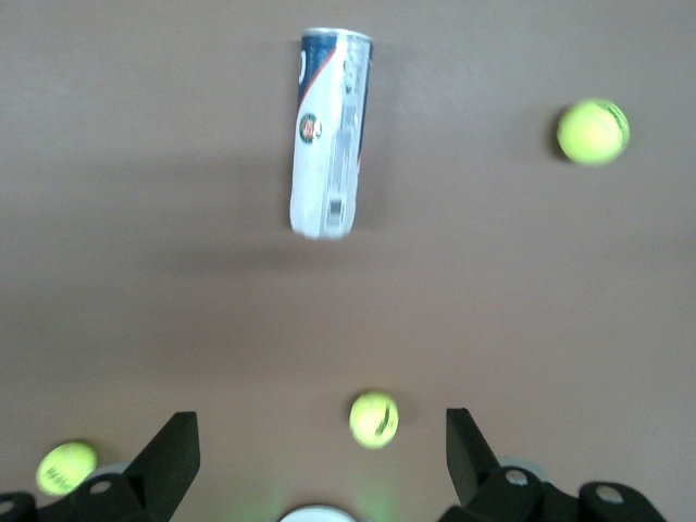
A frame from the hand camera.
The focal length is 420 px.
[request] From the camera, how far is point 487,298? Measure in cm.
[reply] Approx. 56.8 cm
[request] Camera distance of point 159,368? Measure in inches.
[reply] Approx. 23.9 in
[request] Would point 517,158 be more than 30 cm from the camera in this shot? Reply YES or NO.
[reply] YES
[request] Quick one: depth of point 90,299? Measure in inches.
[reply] Approx. 22.5 in
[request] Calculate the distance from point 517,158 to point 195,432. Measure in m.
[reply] Approx. 0.478 m
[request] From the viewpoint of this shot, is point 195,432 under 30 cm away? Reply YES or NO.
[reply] YES
